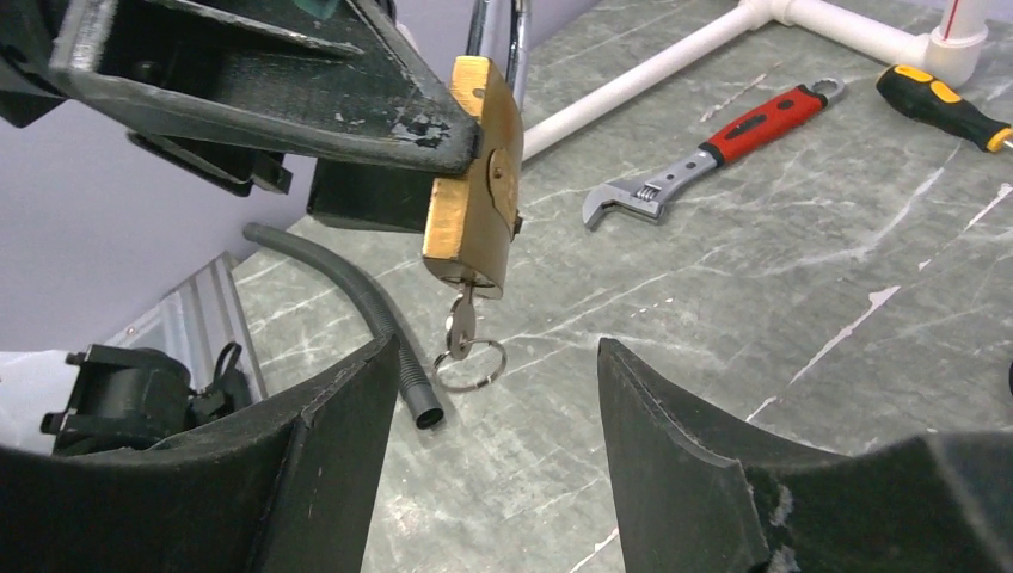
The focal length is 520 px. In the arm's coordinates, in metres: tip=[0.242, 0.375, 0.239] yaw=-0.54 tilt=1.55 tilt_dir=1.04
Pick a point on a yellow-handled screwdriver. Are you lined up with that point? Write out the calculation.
Yellow-handled screwdriver: at (913, 90)
Going straight down, the gripper lands at: (495, 349)
Gap right in the image ≈ 0.261 m
Gap up in the image ≈ 0.287 m
Image right, in the arm's axes = (cos(yaw), sin(yaw)) = (cos(-0.54), sin(-0.54)) = (0.858, -0.514)
Image up, in the arm's axes = (-sin(yaw), cos(yaw)) = (0.514, 0.858)
Move = gap right · image right + gap up · image up = 0.261 · (0.858, -0.514) + 0.287 · (0.514, 0.858) = (0.371, 0.112) m
Target = tip + move = (0.242, 0.375) + (0.371, 0.112) = (0.613, 0.487) m
Length of the move = √(0.371² + 0.112²) = 0.388 m
Lined up (within 0.02 m)? 0.388 ≥ 0.02, so no
